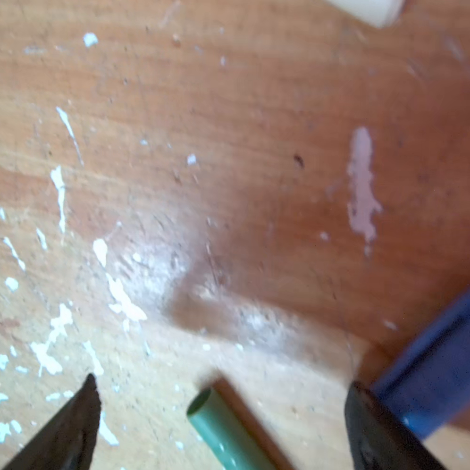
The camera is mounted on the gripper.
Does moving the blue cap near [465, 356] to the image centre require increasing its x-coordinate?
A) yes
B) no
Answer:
B
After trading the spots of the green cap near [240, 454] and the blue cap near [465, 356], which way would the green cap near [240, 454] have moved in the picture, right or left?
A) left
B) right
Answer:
B
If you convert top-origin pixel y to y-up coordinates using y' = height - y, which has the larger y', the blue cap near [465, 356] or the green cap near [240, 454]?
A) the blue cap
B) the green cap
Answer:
A
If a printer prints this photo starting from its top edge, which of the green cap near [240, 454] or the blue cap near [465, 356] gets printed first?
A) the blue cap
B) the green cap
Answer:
A
